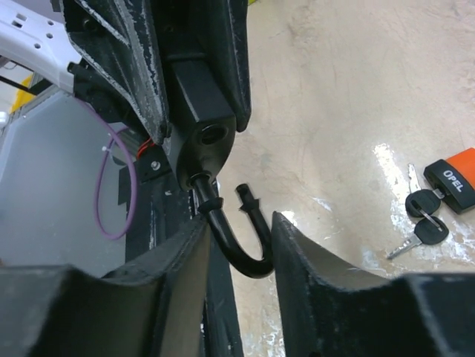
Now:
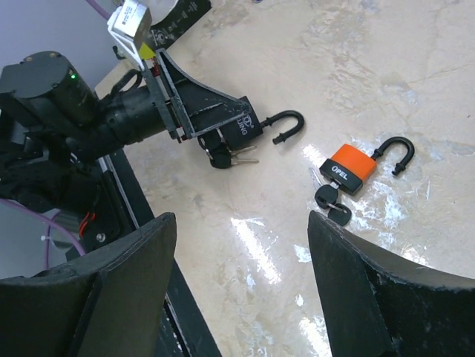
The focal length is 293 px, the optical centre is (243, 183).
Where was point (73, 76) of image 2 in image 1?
moved
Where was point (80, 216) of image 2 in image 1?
[142, 139]
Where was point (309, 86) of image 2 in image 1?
[442, 66]
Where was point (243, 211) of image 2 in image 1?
[311, 187]
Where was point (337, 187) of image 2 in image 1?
[442, 196]
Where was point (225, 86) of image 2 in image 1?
[334, 42]
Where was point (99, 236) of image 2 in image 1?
[154, 163]
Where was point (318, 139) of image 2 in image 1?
[433, 133]
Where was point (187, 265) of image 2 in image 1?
[232, 223]
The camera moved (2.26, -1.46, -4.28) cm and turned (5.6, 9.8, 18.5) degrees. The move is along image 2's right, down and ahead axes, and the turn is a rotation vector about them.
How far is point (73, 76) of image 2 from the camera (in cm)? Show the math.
In image 1: it moved, so can't triangulate
Estimated depth ≈ 27.2 cm
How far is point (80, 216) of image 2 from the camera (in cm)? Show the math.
In image 1: (142, 139)
Lens distortion: small
Without the rotation = (142, 139) rotated by (-5.6, -9.8, -18.5) degrees = (78, 210)
Parallax in y = 210 − 216 = -6 px, too small to triangulate
Estimated depth ≈ 46.2 cm
